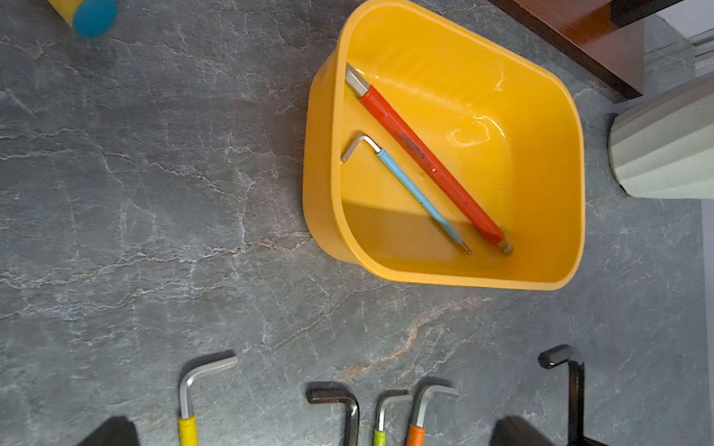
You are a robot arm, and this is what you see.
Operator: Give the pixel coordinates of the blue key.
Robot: (x=417, y=192)
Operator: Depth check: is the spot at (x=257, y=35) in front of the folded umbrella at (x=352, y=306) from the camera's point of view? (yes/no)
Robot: I can't spot any folded umbrella.
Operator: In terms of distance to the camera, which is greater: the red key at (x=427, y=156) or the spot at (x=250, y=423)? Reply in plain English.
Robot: The red key at (x=427, y=156) lies farther out.
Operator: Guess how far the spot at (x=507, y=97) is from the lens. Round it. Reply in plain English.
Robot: 34 cm from the camera.
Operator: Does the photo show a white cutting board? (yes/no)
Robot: no
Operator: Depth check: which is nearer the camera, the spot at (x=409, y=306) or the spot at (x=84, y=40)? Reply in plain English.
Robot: The spot at (x=84, y=40) is closer to the camera.
